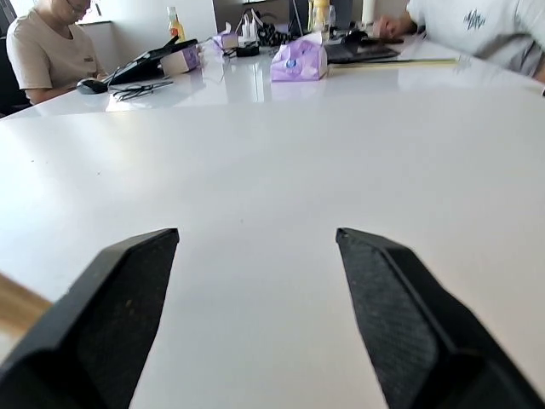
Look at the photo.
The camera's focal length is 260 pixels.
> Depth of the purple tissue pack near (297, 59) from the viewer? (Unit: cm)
57.6 centimetres
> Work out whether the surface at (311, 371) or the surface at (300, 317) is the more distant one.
The surface at (300, 317)
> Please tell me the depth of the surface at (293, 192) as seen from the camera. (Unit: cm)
24.4 centimetres
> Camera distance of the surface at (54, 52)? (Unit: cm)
106.3 centimetres
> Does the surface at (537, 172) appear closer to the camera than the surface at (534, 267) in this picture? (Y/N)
N
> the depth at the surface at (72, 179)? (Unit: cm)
30.9 centimetres
